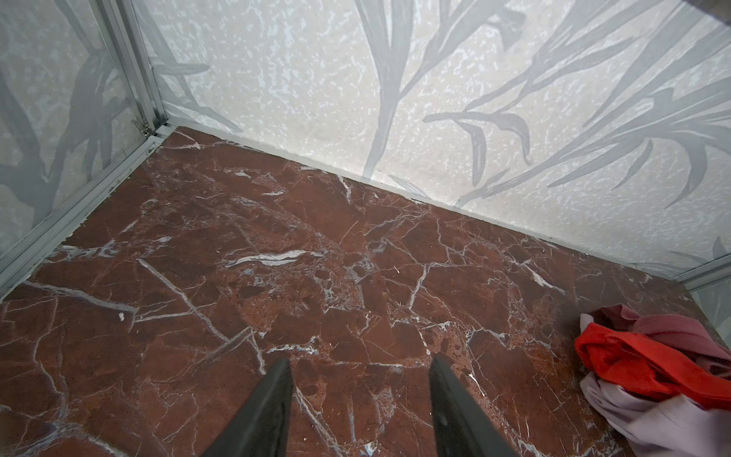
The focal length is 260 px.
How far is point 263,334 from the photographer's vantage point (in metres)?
0.289

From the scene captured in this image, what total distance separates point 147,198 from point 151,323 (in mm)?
164

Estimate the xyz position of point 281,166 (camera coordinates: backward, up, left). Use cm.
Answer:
(-44.4, 9.9, 14.3)

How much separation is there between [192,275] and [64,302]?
4.24 inches

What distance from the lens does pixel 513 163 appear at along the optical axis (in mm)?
467

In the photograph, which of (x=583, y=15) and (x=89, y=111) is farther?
(x=89, y=111)

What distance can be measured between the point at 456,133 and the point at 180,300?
1.485ft

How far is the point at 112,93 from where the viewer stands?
385 mm

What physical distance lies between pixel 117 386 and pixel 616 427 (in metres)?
0.545

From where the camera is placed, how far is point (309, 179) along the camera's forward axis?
444 millimetres

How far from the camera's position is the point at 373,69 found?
1.243 feet

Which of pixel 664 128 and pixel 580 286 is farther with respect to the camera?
pixel 580 286

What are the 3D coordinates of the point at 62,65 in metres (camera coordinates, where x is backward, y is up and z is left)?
(-0.314, 0.186, 0.371)

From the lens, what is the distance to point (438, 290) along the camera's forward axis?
391 mm

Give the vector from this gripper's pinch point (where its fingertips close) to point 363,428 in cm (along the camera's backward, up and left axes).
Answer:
(-17.1, -14.4, 0.0)

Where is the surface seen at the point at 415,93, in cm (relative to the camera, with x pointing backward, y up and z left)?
(-39.7, 19.5, -8.0)

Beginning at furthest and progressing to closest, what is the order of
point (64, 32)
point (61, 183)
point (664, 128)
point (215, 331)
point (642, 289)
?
point (642, 289)
point (664, 128)
point (61, 183)
point (64, 32)
point (215, 331)

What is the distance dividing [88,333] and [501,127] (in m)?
0.578

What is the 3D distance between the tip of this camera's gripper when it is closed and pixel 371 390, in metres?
0.228

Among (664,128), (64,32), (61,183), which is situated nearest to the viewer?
(64,32)

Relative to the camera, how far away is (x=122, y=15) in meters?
0.340

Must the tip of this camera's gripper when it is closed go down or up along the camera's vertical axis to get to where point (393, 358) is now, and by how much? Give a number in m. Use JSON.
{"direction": "down", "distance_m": 0.099}

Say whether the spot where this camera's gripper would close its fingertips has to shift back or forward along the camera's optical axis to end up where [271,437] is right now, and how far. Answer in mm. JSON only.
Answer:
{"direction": "back", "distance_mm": 17}

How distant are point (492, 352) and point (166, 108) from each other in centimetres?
64.8

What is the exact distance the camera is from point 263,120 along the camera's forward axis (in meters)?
0.455

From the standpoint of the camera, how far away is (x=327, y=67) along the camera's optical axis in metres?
0.384

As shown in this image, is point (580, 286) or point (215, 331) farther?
point (580, 286)
